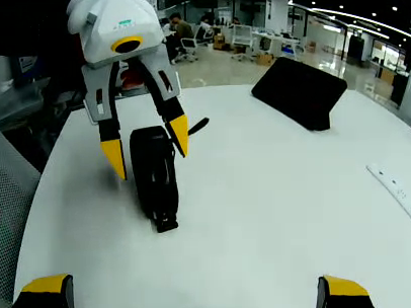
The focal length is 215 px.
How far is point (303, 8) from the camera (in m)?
4.122
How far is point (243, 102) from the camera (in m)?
0.468
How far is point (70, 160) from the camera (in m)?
0.345
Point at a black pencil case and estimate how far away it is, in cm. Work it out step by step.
Pixel: (154, 173)
Edges: (150, 127), (159, 232)
Size in the image = √((159 - 150)² + (232 - 127)²) = 105 px
Actual size ≈ 11.4 cm
Distance = focal length · actual size / size in the image = 215 · 11.4 / 105 = 23.3 cm
